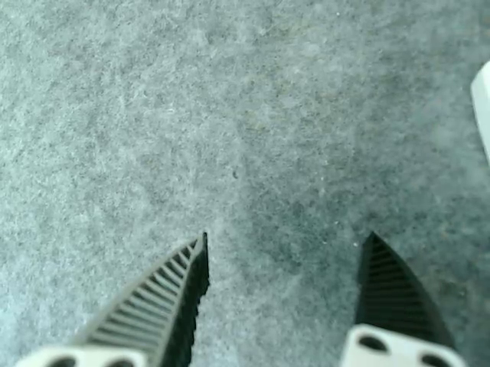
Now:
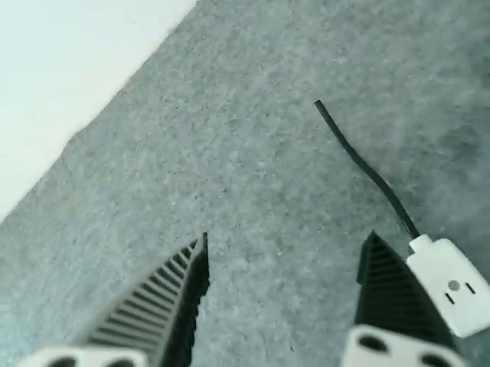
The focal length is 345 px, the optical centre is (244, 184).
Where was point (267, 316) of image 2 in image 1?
[215, 127]
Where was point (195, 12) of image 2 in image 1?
out of view
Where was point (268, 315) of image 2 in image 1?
[216, 125]
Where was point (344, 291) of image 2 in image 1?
[345, 112]
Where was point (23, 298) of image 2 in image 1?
out of view
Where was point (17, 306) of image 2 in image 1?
out of view
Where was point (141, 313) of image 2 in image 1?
on the gripper
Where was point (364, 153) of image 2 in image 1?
out of view
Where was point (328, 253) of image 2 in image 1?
[342, 51]
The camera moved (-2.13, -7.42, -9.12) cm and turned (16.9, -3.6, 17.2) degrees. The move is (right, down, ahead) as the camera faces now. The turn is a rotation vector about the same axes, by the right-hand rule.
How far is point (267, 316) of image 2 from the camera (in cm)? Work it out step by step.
Same point in image 1: (215, 127)
Lens distortion: small
Corrected for the turn = (215, 127) rotated by (-16.9, 3.6, -17.2) degrees = (236, 236)
Shift in y = 236 - 316 = -80 px
Pixels from centre = 236 - 184 = 52 px
Depth = (focal length * move down - pixels from centre * move ahead) / shift = (345 * (-7.42) - 52 * (-9.12)) / (-80) = (-2559.9 - (-474.24)) / (-80) = -2085.66 / (-80) = 26.1 cm
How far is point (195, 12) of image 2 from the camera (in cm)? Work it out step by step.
Same point in image 1: out of view, so can't triangulate
Depth by eye: about 41.6 cm
